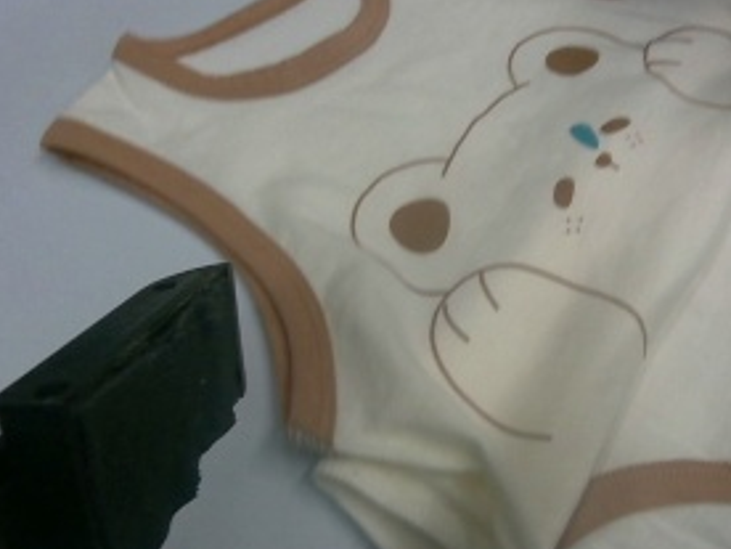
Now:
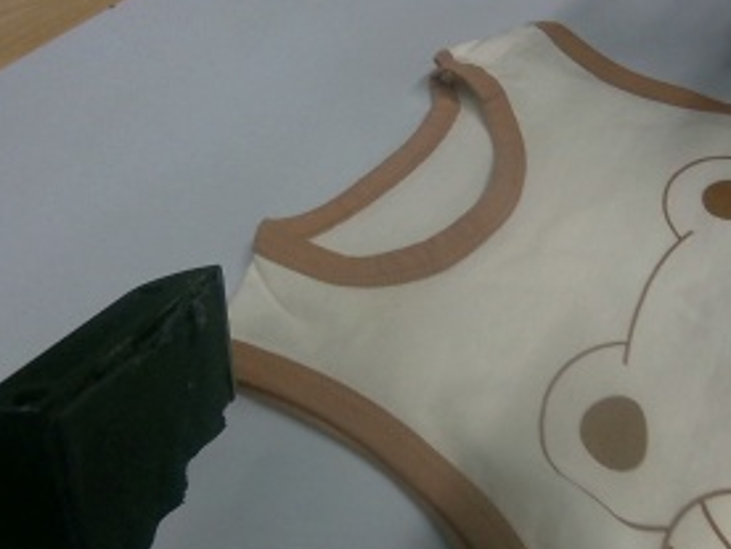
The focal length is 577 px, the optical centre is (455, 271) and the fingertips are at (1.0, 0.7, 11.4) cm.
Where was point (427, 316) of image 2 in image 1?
[269, 125]
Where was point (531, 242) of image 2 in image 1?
[378, 77]
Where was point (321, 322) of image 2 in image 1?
[168, 120]
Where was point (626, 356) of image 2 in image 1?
[445, 170]
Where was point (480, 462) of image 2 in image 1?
[294, 236]
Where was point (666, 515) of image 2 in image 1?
[448, 283]
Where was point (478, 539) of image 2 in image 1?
[278, 291]
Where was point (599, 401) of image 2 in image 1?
[413, 201]
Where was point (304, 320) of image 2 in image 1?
[152, 117]
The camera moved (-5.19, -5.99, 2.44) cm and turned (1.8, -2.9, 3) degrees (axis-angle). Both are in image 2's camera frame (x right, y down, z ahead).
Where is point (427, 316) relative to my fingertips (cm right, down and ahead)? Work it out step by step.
Match in image 1: (269, 125)
Lens distortion: small
Without the rotation = (269, 125) rotated by (-1.8, 2.9, -3) degrees = (295, 155)
Disparity in y = 155 − 316 = -161 px
Pixels from centre = 155 − 271 = -116 px
Depth = (focal length × move down − pixels from centre × move ahead) / disparity = (577 × (-5.99) − (-116) × 2.44) / (-161) = (-3456.23 − (-283.04)) / (-161) = -3173.19 / (-161) = 19.7 cm
Right of the camera = (x − centre x) × depth / focal length = (427 − 455) × 19.7 / 577 = -1.0 cm
Down from the camera = (y − centre y) × depth / focal length = (316 − 271) × 19.7 / 577 = 1.5 cm
From the fingertips = (right, down, depth) − fingertips = (-1.0, 1.5, 19.7) − (1.0, 0.7, 11.4) = (-2.0, 0.8, 8.3) cm
Between the fingers? no
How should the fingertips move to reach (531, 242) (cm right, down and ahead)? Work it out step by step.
Match in image 1: (378, 77)
Lens distortion: small
Without the rotation = (378, 77) rotated by (-1.8, 2.9, -3) degrees = (399, 101)
Disparity in y = 101 − 242 = -141 px
Pixels from centre = 101 − 271 = -170 px
Depth = (focal length × move down − pixels from centre × move ahead) / disparity = (577 × (-5.99) − (-170) × 2.44) / (-141) = (-3456.23 − (-414.8)) / (-141) = -3041.43 / (-141) = 21.6 cm
Right of the camera = (x − centre x) × depth / focal length = (531 − 455) × 21.6 / 577 = 2.8 cm
Down from the camera = (y − centre y) × depth / focal length = (242 − 271) × 21.6 / 577 = -1.1 cm
From the fingertips = (right, down, depth) − fingertips = (2.8, -1.1, 21.6) − (1.0, 0.7, 11.4) = (1.8, -1.8, 10.2) cm
Between the fingers? no
